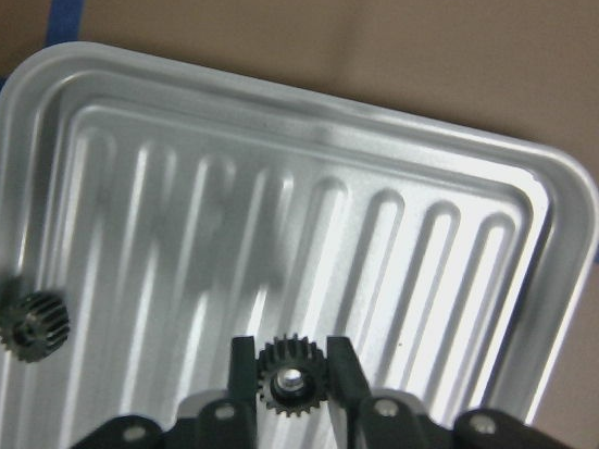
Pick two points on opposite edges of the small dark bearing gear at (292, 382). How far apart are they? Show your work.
True size ≈ 2.0 cm
Opposite edges: (291, 338), (294, 413)
Size in the image = √((294 − 291)² + (413 − 338)²) = 75 px
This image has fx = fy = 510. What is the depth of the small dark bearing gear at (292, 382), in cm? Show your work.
Depth = focal length × true size ÷ size in the image = 510 × 2.0 ÷ 75 = 13.6 cm
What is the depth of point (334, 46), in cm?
16.7
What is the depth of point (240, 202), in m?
0.17
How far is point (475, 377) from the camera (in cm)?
19.1
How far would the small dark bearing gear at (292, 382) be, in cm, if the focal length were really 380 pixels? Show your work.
Depth = focal length × true size ÷ size in the image = 380 × 2.0 ÷ 75 = 10.1 cm
